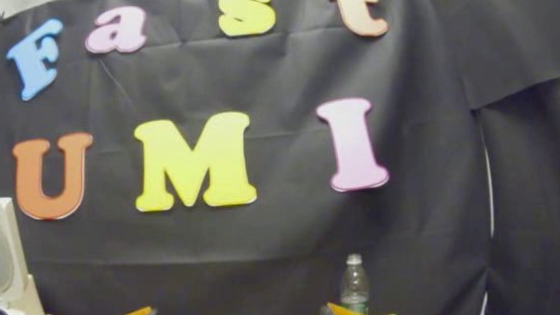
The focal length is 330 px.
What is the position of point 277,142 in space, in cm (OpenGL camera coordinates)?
(-0.8, 5.0, -90.9)

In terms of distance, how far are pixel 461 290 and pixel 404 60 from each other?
85.1 cm

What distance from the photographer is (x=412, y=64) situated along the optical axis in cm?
96.8

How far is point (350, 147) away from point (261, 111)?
284 millimetres

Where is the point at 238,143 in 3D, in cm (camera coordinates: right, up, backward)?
(-11.8, 4.8, -90.8)

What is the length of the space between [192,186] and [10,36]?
1035mm

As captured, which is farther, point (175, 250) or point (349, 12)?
point (349, 12)

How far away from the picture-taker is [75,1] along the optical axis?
0.935m

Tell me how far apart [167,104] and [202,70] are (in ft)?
0.544

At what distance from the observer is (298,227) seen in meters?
0.846

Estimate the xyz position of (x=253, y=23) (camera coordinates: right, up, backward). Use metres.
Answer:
(-0.076, 0.525, -1.004)

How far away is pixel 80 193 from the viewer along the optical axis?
82.5 centimetres

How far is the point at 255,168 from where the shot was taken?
890 millimetres

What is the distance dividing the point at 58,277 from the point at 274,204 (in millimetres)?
726

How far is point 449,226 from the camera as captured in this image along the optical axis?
0.845 m

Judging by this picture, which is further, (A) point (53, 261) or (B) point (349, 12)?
(B) point (349, 12)

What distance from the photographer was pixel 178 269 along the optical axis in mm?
807

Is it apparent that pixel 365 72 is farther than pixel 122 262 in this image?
Yes

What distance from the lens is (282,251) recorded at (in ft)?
2.727

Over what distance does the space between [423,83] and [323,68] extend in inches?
13.31

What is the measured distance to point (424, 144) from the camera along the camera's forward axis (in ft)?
2.973
